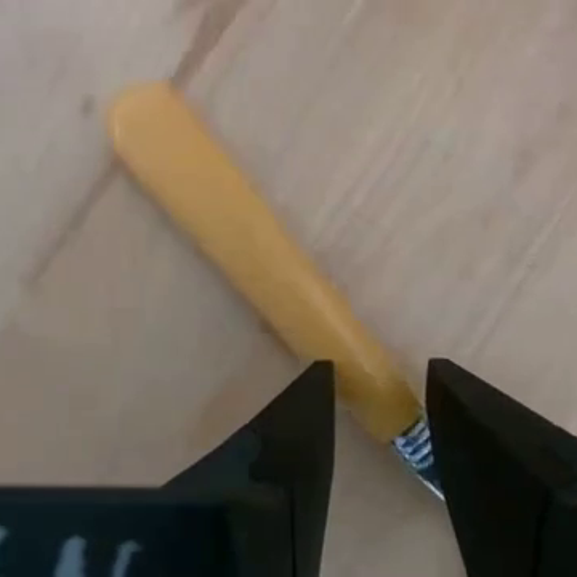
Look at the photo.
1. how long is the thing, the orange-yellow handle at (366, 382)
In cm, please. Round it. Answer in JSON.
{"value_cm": 9}
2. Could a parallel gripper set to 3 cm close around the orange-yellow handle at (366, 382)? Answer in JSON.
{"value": true}
